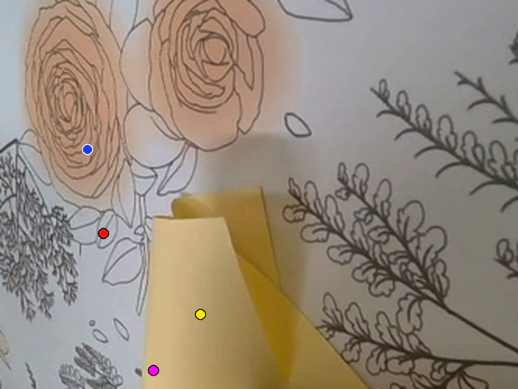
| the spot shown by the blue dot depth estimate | 11.9 centimeters |
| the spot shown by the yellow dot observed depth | 8.9 centimeters |
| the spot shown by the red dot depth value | 12.1 centimeters |
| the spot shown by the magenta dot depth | 10.0 centimeters |
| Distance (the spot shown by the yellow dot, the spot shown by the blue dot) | 4.7 centimeters |
